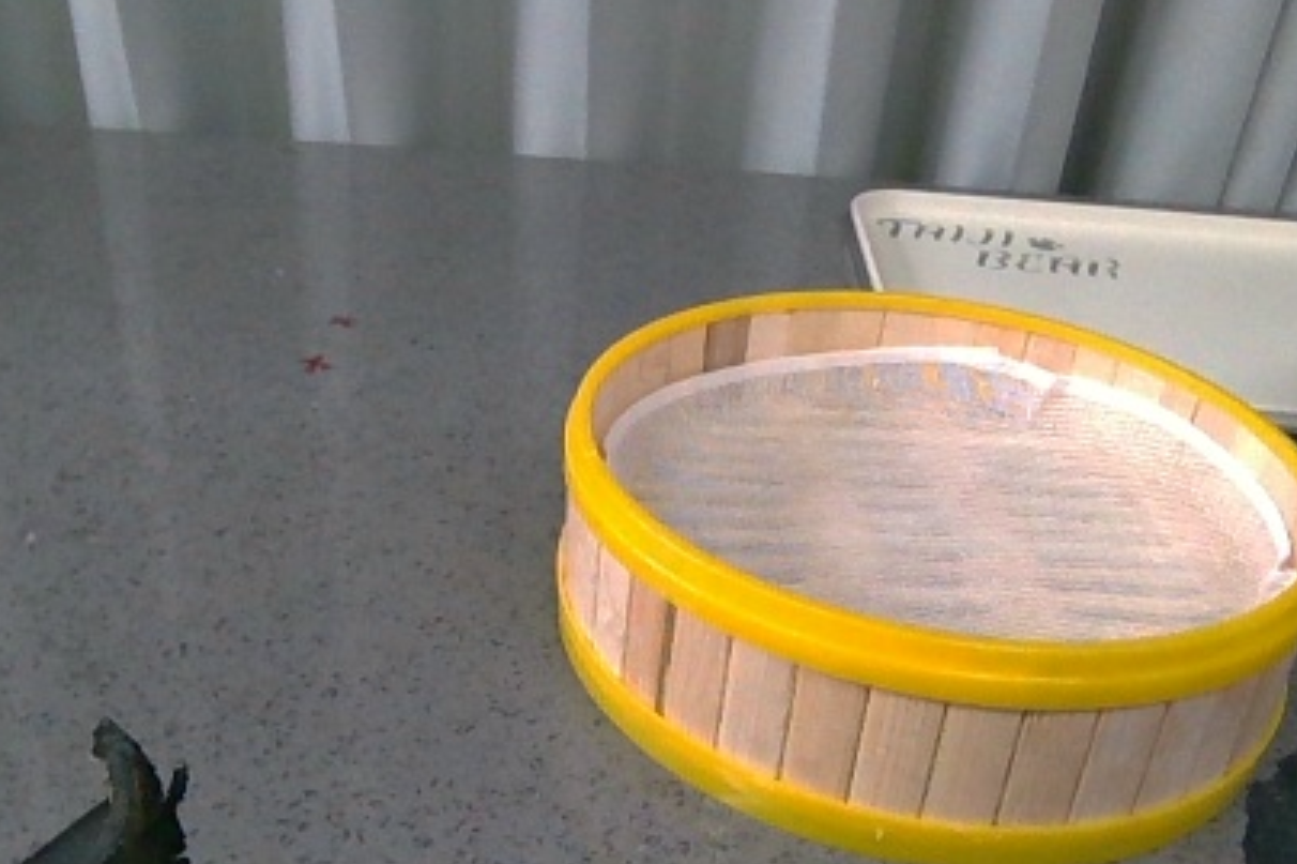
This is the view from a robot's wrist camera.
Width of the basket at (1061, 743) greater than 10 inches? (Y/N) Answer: N
